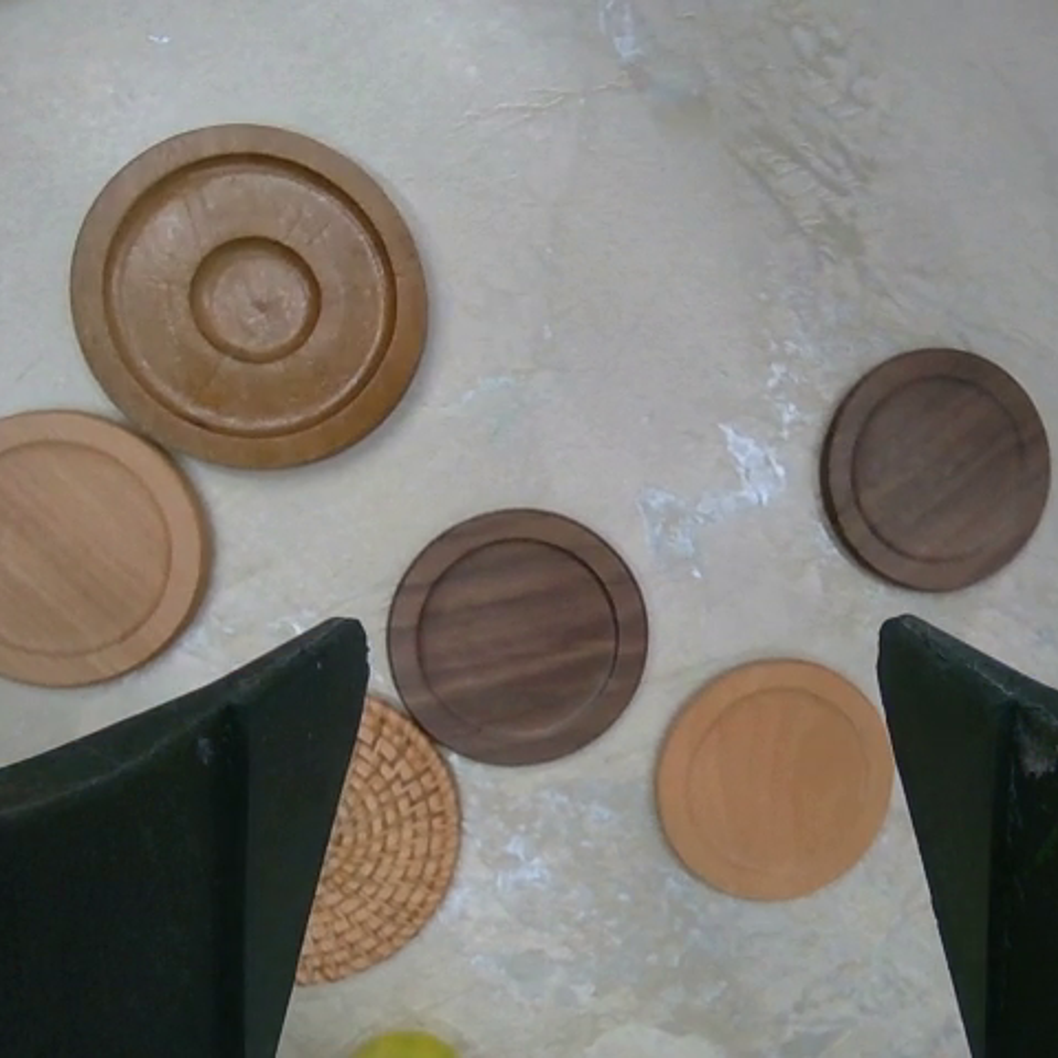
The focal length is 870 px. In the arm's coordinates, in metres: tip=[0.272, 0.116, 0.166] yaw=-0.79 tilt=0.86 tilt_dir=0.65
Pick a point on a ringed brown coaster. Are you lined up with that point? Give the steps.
Ringed brown coaster: at (247, 287)
Where the gripper would land if lowered straight down: (562, 566)
Error right in the picture ≈ -0.102 m
Error up in the picture ≈ 0.093 m
Picture right, in the arm's axes = (cos(yaw), sin(yaw)) = (cos(-0.79), sin(-0.79)) = (0.704, -0.710)
Picture up, in the arm's axes = (-sin(yaw), cos(yaw)) = (0.710, 0.704)
Move = error right × picture right + error up × picture up = -0.102 × (0.704, -0.710) + 0.093 × (0.710, 0.704) = (-0.006, 0.138) m
Target = tip + move = (0.272, 0.116) + (-0.006, 0.138) = (0.266, 0.254) m
Length of the move = √((-0.006)² + 0.138²) = 0.138 m
Lined up (within 0.02 m)? 0.138 ≥ 0.02, so no
